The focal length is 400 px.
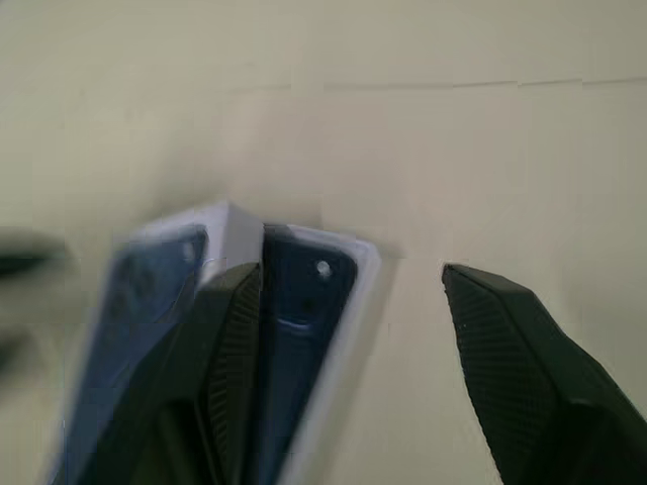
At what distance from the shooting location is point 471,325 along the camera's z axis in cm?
8.5

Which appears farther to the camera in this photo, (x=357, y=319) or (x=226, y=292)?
(x=357, y=319)

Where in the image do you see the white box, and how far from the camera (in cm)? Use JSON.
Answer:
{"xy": [353, 295], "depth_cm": 17.7}

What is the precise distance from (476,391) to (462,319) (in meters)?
0.016

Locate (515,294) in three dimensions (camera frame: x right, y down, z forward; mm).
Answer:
(37, 10, 75)

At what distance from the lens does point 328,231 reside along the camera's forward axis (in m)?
0.199

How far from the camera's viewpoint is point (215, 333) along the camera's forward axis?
0.066 metres

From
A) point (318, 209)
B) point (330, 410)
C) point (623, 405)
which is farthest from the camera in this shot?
point (318, 209)

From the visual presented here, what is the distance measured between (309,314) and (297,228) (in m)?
0.048

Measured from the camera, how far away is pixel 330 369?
6.51 inches

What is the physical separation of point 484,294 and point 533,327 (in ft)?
0.043

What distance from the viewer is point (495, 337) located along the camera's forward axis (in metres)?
0.073

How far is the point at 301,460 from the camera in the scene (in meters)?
0.153

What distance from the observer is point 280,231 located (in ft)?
0.674

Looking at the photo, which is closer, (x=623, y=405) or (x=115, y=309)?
(x=623, y=405)

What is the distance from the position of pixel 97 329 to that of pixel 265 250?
0.092 meters

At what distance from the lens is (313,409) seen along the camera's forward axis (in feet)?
0.526

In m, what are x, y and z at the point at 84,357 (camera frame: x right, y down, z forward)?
(-0.116, 0.057, 0.196)
